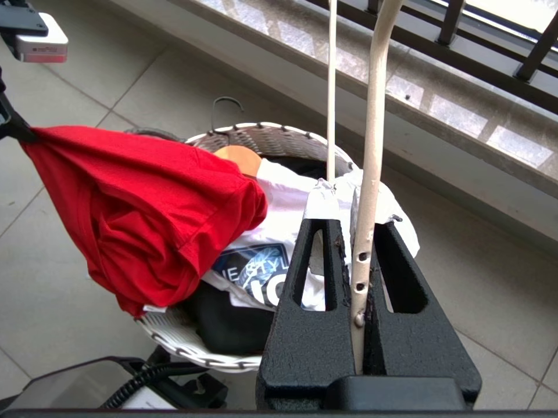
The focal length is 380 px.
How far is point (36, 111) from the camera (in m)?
1.043
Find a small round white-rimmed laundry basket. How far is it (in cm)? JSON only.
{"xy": [275, 140], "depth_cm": 57.4}
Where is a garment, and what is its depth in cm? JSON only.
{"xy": [156, 202], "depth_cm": 41.1}
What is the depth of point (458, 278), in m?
0.777
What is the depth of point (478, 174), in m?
0.666
